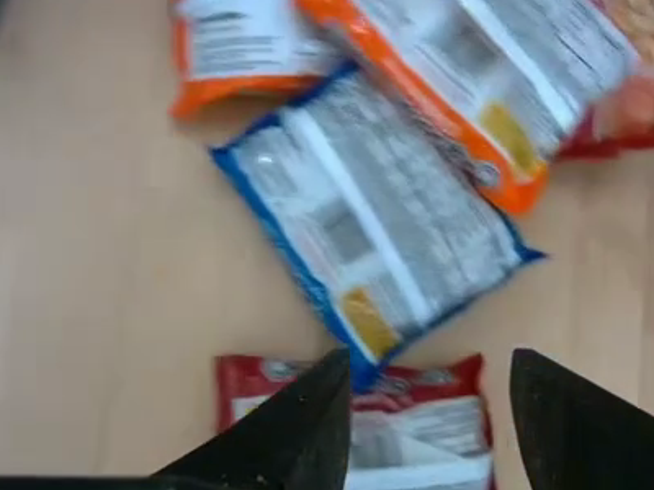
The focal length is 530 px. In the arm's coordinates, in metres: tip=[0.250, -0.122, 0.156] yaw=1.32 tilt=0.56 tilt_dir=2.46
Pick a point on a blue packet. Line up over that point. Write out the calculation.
Blue packet: at (375, 236)
Where the gripper would land: (318, 363)
Gap right in the image ≈ 0.019 m
Gap up in the image ≈ 0.059 m
Image right, in the arm's axes = (cos(yaw), sin(yaw)) = (cos(1.32), sin(1.32)) = (0.248, 0.969)
Image up, in the arm's axes = (-sin(yaw), cos(yaw)) = (-0.969, 0.248)
Move = gap right * image right + gap up * image up = 0.019 * (0.248, 0.969) + 0.059 * (-0.969, 0.248) = (-0.052, 0.033) m
Goal = tip + move = (0.250, -0.122) + (-0.052, 0.033) = (0.198, -0.089) m
Distance to move = sqrt((-0.052)^2 + 0.033^2) = 0.062 m
Lined up before moving (within 0.02 m)? 0.062 >= 0.02, so no
